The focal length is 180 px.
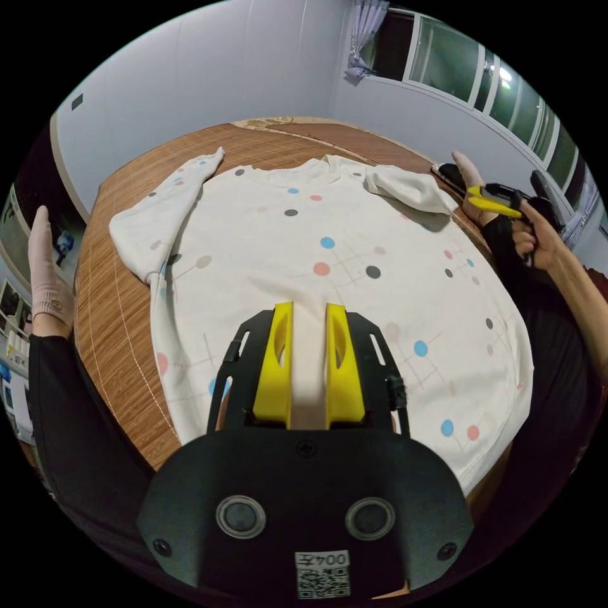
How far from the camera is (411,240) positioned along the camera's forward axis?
10.73 inches

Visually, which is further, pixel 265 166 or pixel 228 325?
pixel 265 166

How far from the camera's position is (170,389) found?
0.127 metres

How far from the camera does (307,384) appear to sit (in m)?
0.161

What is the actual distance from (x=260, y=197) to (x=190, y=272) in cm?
18.9

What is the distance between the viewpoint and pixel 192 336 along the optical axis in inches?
6.55

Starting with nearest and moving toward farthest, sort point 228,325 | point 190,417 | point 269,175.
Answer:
point 190,417
point 228,325
point 269,175

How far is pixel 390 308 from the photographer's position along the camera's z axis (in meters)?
0.209

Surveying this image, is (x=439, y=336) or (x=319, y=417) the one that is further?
(x=439, y=336)

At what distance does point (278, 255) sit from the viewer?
0.226 metres

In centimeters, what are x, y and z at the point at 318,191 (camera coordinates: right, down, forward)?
(2.4, -23.3, 30.8)

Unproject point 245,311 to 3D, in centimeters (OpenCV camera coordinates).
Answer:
(-6.6, 0.1, 18.6)

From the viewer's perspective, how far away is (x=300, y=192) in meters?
0.301

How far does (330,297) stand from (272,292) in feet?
0.220

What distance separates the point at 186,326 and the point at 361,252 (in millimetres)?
246

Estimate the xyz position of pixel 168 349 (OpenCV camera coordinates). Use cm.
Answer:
(-13.6, 3.8, 14.3)

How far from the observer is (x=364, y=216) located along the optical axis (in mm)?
286

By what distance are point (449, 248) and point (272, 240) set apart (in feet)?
1.119

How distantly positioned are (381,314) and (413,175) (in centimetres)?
35.5

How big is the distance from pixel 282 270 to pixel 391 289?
0.144 meters

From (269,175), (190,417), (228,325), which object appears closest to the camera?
(190,417)

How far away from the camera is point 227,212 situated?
25.5 cm

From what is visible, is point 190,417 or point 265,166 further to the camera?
point 265,166
